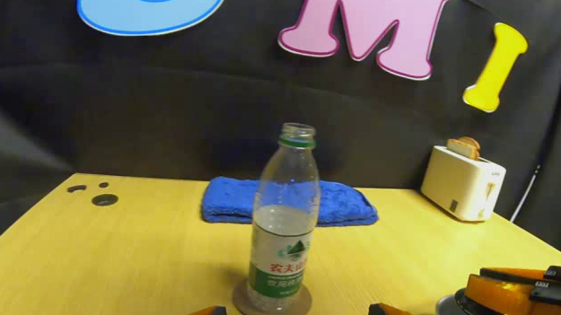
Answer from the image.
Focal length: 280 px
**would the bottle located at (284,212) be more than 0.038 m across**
yes

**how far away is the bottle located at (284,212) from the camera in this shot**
Maybe 0.260 m.

